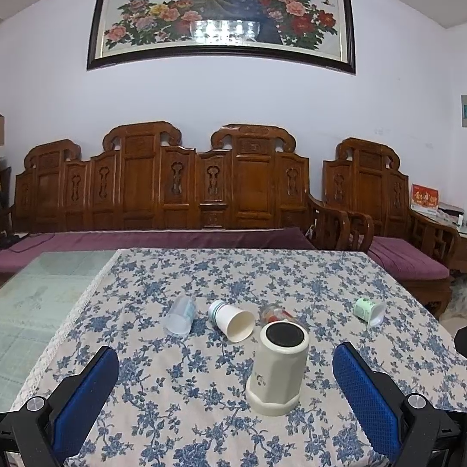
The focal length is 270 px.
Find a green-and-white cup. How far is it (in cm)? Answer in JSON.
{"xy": [370, 312], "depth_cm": 54.9}
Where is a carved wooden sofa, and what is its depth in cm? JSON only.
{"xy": [163, 193], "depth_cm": 155.6}
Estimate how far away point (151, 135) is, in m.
1.454
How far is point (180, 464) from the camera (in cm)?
28.8
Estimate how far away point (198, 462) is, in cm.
29.4
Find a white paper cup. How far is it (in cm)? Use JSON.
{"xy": [233, 320], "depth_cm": 51.1}
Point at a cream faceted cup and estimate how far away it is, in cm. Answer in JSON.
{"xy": [279, 369], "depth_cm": 32.9}
